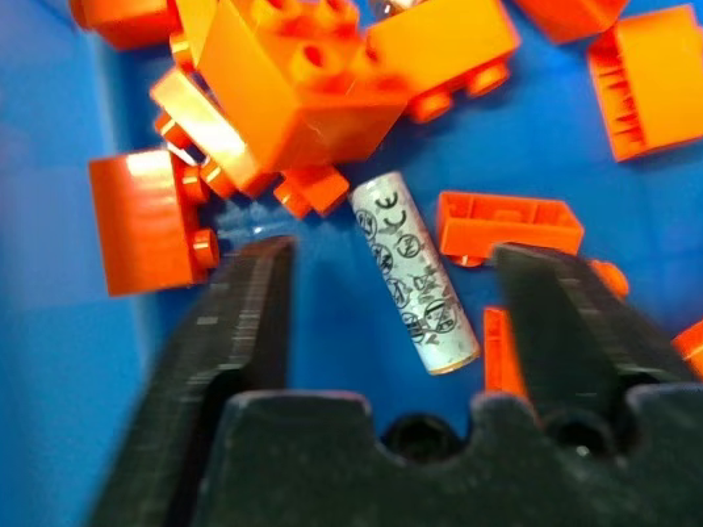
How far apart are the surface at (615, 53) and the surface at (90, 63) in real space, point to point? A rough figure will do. 13 cm
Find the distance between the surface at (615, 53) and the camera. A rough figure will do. 13 cm
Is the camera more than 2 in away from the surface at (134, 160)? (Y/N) Y
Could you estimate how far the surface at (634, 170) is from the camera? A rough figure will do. 14 cm
